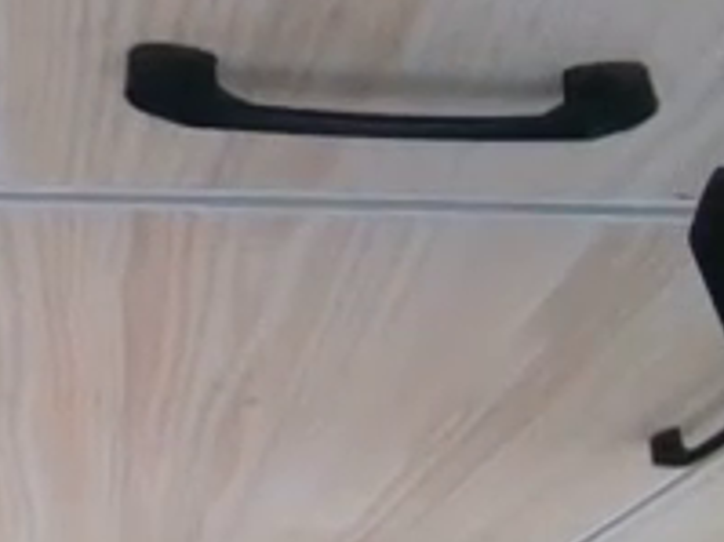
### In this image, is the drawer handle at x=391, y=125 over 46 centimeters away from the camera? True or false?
False

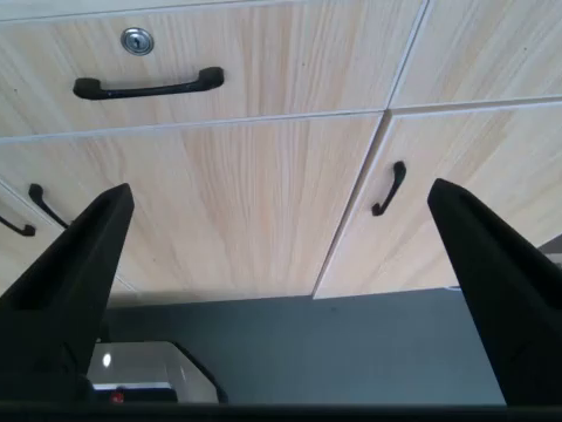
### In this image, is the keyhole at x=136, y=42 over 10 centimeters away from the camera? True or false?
True

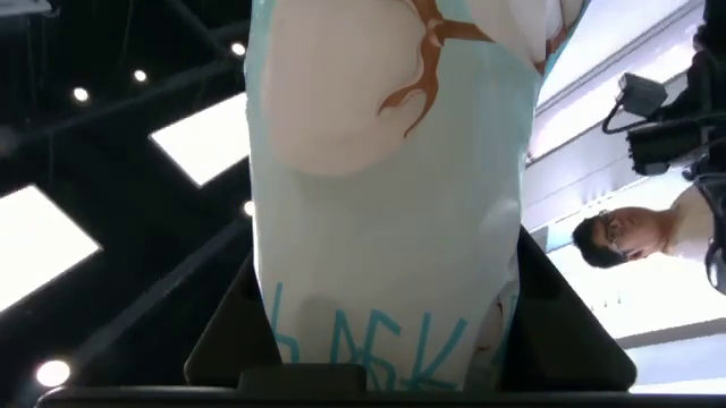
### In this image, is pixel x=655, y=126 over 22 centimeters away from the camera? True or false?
True

